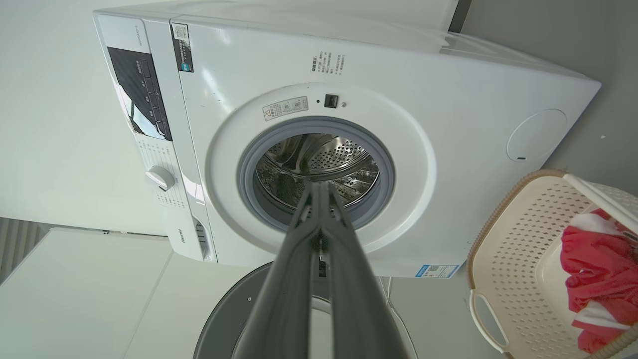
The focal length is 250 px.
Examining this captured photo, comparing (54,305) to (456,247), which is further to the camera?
(54,305)

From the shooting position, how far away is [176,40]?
1.161ft

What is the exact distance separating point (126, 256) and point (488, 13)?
7.402ft

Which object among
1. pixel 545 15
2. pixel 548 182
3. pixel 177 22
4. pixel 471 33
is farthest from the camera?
pixel 471 33

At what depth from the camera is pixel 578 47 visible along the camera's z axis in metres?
0.455

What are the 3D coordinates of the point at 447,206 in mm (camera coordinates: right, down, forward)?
(302, 66, 559)

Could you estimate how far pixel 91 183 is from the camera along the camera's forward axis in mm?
1452

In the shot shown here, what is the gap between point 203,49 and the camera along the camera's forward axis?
0.360m

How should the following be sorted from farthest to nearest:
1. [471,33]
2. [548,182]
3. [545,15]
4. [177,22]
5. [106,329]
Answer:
[106,329] > [471,33] > [545,15] > [548,182] > [177,22]

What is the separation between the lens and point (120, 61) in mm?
383

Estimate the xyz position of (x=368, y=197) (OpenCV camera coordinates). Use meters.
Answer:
(0.131, 0.051, 0.617)

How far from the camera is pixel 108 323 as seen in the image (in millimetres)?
1268

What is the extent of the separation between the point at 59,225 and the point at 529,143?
8.948 feet

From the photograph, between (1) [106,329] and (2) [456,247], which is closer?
(2) [456,247]

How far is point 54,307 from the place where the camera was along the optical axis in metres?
1.321

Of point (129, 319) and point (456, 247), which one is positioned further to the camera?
point (129, 319)

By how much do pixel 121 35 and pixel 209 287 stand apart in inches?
55.96

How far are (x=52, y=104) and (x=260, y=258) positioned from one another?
132.2 centimetres

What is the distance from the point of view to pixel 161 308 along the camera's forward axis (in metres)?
1.338

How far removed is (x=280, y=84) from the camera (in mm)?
389

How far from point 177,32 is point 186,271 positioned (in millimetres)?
1549

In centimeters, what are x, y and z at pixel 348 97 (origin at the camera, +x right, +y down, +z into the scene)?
(5.5, -13.8, 42.2)

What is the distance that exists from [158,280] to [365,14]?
1758mm
